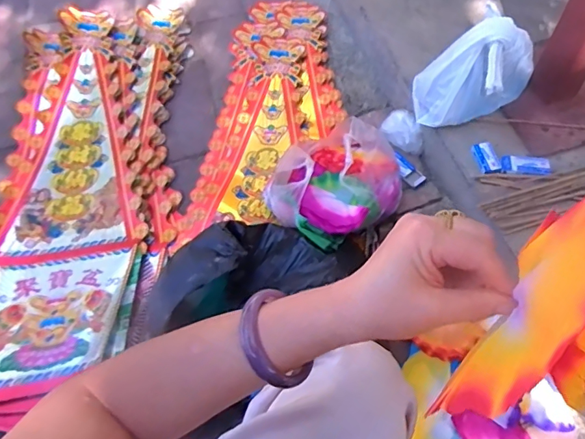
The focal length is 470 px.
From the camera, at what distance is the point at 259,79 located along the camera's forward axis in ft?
3.88

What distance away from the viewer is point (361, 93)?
115.5cm

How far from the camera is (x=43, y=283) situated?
38.27 inches

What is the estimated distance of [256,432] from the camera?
48.6 cm

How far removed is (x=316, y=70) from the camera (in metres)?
1.18

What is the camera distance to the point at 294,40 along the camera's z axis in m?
1.22

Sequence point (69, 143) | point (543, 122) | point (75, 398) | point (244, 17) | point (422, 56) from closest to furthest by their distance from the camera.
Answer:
point (75, 398) → point (543, 122) → point (422, 56) → point (69, 143) → point (244, 17)

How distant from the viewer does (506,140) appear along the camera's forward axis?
0.90 m

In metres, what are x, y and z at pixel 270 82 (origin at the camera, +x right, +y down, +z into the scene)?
(-0.051, -0.338, 1.169)

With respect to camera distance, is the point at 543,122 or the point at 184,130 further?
the point at 184,130

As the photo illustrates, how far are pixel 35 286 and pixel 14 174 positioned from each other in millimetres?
298

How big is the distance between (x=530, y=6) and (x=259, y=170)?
0.80 m

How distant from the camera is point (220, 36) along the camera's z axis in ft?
4.27

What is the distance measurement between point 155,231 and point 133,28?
60.9cm

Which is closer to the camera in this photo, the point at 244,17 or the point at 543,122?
the point at 543,122

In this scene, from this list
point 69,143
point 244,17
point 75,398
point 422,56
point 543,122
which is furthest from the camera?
point 244,17

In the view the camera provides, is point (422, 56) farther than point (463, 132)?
Yes

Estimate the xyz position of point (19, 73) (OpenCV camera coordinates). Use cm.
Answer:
(-66.2, -36.1, 124.0)

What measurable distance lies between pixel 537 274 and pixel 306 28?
44.22 inches

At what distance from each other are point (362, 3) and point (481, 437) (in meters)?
1.00

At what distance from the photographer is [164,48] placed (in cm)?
126.7

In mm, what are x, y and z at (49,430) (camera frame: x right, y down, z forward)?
(-146, 129, 316)

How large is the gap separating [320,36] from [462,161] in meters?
0.55
